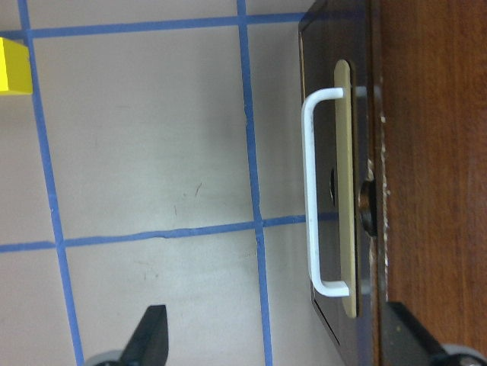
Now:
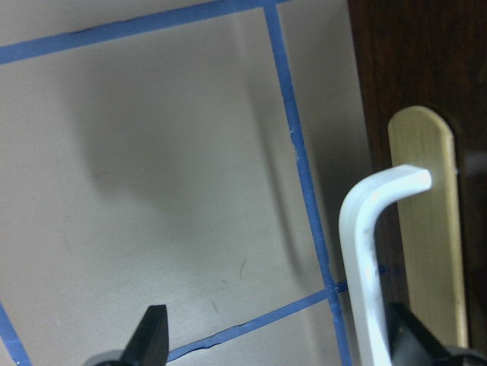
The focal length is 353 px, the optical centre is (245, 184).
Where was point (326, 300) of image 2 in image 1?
[254, 229]
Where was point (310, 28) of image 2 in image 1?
[268, 43]
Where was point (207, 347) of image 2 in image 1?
[166, 237]
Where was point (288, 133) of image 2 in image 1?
[243, 106]
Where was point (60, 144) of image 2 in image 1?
[105, 84]
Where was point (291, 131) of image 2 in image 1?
[245, 105]
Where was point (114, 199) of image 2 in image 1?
[128, 123]
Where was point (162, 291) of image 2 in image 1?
[144, 189]
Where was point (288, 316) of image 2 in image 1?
[225, 232]
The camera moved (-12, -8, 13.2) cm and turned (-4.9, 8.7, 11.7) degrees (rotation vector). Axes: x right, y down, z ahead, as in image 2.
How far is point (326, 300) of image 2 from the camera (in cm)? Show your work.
Same point in image 1: (254, 229)
Lens distortion: small
Corrected for the turn = (254, 229) rotated by (4.9, -8.7, -11.7) degrees = (207, 202)
Parallax in x = 207 - 326 = -119 px
Pixels from centre = 207 - 245 = -38 px
Depth = (focal length * move right - pixels from centre * move ahead) / parallax = (353 * (-12) - (-38) * 13.2) / (-119) = (-4236 - (-501.6)) / (-119) = -3734.4 / (-119) = 31.4 cm
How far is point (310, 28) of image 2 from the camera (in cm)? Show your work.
Same point in image 1: (268, 43)
Lens distortion: small
Corrected for the turn = (268, 43) rotated by (4.9, -8.7, -11.7) degrees = (181, 9)
Parallax in x = 181 - 310 = -129 px
Pixels from centre = 181 - 245 = -64 px
Depth = (focal length * move right - pixels from centre * move ahead) / parallax = (353 * (-12) - (-64) * 13.2) / (-129) = (-4236 - (-844.8)) / (-129) = -3391.2 / (-129) = 26.3 cm
